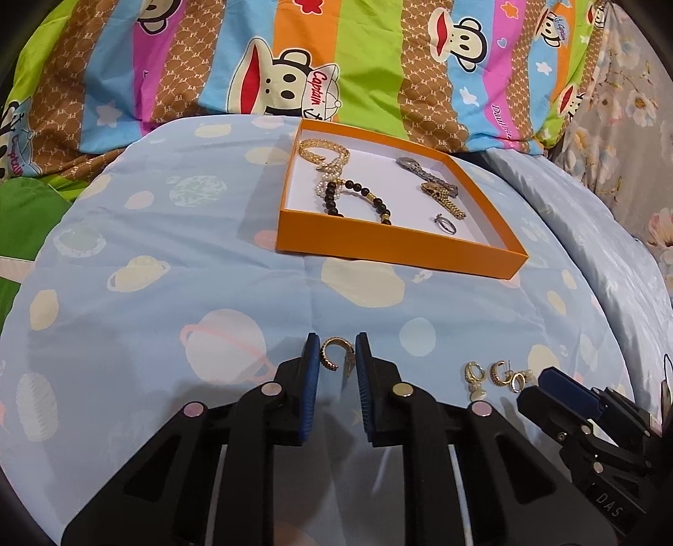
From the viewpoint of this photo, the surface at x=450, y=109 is 47.1 cm away.
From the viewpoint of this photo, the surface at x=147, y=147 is 23.1 cm away.
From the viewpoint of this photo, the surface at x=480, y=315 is 16.8 cm away.
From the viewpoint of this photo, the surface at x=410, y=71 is 41.5 cm away.
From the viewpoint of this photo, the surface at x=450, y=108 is 47.1 cm away.
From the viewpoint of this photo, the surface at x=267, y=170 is 23.1 cm away.
